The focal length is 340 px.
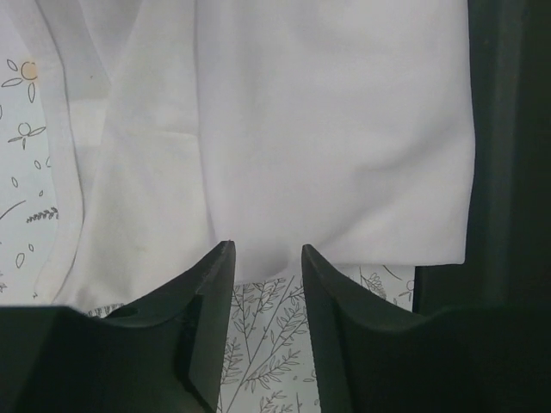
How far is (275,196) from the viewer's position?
19.2 centimetres

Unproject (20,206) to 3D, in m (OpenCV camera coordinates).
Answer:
(-0.138, -0.002, 0.185)

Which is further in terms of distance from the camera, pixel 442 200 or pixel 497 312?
pixel 442 200

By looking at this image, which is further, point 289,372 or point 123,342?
point 289,372

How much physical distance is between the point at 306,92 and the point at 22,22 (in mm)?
157

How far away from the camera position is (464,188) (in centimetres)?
18.6

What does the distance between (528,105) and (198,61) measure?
0.214m

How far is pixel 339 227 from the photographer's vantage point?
0.192m

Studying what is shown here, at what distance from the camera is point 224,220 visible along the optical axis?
19.9 cm

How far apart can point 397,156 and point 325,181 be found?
0.041 metres

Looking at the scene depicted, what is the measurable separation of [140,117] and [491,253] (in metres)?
0.240

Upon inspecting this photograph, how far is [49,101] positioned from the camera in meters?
0.183

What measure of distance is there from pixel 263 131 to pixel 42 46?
128 mm

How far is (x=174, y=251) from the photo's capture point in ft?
0.650

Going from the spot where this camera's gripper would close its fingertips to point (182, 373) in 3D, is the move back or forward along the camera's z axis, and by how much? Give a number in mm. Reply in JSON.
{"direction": "back", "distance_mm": 81}

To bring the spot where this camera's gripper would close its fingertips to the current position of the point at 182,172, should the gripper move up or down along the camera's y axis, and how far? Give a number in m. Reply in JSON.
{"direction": "up", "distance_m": 0.039}

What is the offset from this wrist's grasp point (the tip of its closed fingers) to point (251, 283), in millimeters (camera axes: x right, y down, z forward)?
(-9, 27, 56)

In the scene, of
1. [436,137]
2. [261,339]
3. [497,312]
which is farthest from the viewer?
[261,339]

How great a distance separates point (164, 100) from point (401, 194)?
0.475ft

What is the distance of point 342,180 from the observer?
7.25 inches

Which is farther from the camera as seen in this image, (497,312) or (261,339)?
(261,339)

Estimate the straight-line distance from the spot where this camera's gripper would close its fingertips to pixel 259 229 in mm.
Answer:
48

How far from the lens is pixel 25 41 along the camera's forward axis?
0.179 metres

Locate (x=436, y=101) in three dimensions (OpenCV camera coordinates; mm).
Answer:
(89, -57, 176)

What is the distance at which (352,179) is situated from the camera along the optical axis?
0.603 feet

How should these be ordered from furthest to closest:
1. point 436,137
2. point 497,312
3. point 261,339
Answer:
point 261,339
point 436,137
point 497,312

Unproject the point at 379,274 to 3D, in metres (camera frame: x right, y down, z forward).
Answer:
(0.071, 0.041, 0.216)
